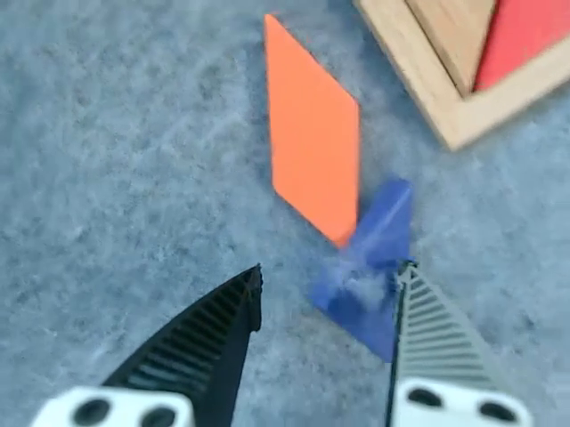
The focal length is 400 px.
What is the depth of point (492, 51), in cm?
10.4
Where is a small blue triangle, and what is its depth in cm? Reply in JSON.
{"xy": [378, 244], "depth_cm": 12.0}
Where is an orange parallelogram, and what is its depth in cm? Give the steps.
Position in the image: (313, 115)
Edges: (270, 132), (358, 128)
Apparent span = √((358 − 270)² + (132 − 128)²) = 88 px
Actual span ≈ 2.6 cm
Distance = focal length × actual span ÷ apparent span = 400 × 2.6 ÷ 88 = 11.8 cm
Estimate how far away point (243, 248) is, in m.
0.14
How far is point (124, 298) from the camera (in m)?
0.15
